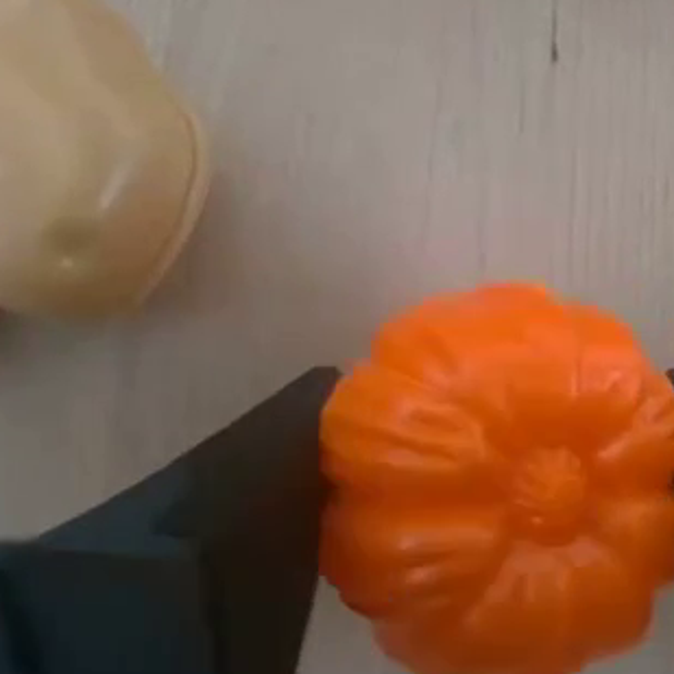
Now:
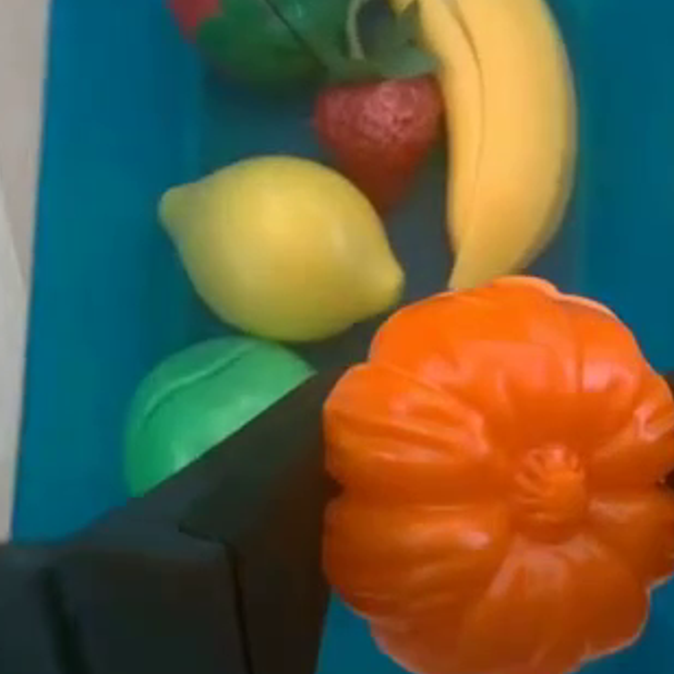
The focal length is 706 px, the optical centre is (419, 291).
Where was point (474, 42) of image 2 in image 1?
out of view
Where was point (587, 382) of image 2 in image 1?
moved
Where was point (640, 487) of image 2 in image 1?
moved
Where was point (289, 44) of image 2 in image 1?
out of view
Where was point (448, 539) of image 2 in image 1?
moved
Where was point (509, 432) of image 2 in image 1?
moved
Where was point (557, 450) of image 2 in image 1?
moved
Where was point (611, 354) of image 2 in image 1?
moved
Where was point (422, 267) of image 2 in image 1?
out of view
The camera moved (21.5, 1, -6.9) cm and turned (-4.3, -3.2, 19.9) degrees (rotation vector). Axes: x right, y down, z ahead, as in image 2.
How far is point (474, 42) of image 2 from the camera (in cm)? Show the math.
In image 1: out of view, so can't triangulate
Depth: about 16.7 cm
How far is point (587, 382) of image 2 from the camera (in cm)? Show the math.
In image 1: it moved, so can't triangulate
Depth: about 8.4 cm
